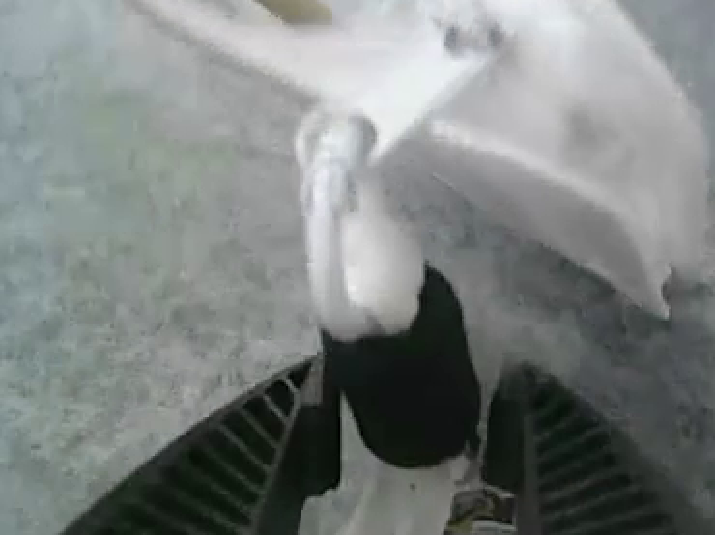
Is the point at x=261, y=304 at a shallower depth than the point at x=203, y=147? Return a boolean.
true
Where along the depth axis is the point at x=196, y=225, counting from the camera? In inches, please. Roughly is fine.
12 inches
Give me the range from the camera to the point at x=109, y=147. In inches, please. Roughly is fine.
13 inches
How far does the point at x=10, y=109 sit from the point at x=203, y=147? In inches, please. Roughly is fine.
3 inches
